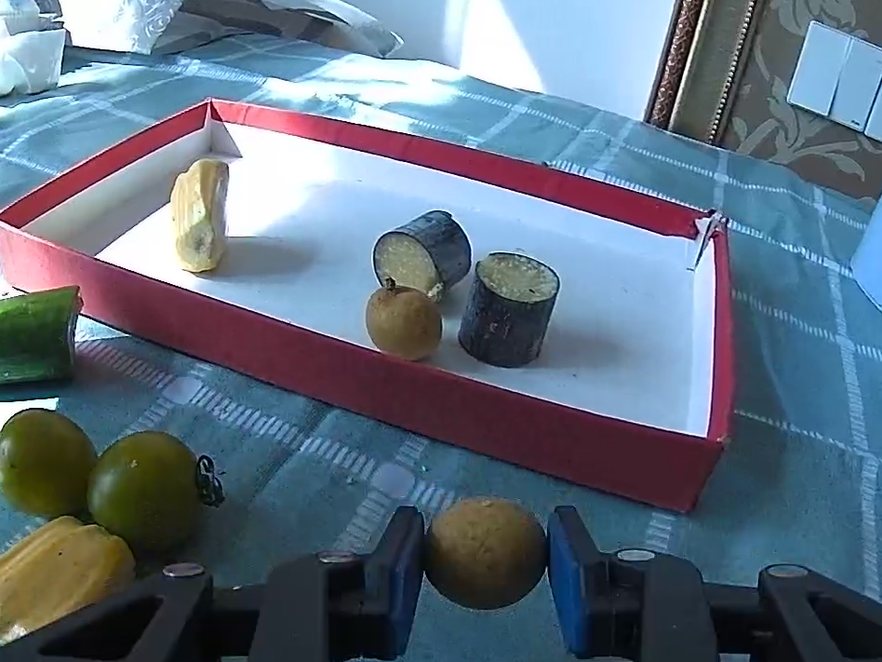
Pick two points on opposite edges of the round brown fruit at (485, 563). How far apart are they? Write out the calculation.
Actual size: about 2.3 cm
Edges: (485, 497), (485, 609)
Size in the image = 609 - 497 = 112 px
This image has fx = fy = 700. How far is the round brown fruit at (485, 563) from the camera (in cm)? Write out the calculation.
Depth = focal length * actual size / size in the image = 700 * 2.3 / 112 = 14.4 cm
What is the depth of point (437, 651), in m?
0.181
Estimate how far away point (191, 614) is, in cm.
7.7
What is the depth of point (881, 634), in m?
0.070
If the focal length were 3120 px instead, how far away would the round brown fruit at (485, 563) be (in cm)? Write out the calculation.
Depth = focal length * actual size / size in the image = 3120 * 2.3 / 112 = 64.1 cm
